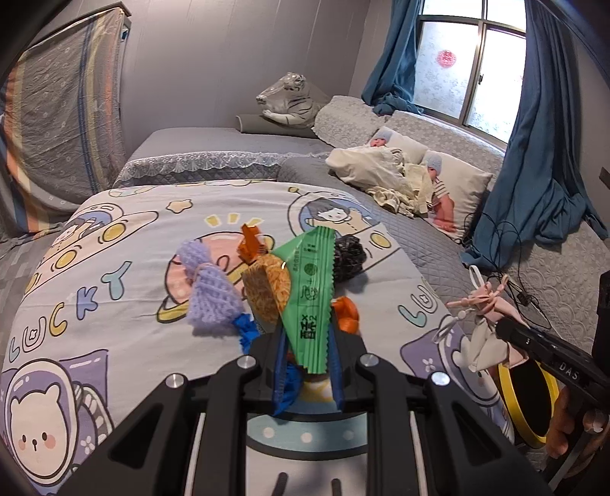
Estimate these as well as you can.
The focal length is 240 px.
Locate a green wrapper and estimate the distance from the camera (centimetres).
<310, 298>, 10.6 cm
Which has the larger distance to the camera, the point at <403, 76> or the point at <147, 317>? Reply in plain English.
Between the point at <403, 76> and the point at <147, 317>, the greater distance from the camera belongs to the point at <403, 76>.
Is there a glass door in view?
No
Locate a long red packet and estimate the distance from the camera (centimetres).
I don't see any long red packet in this image.
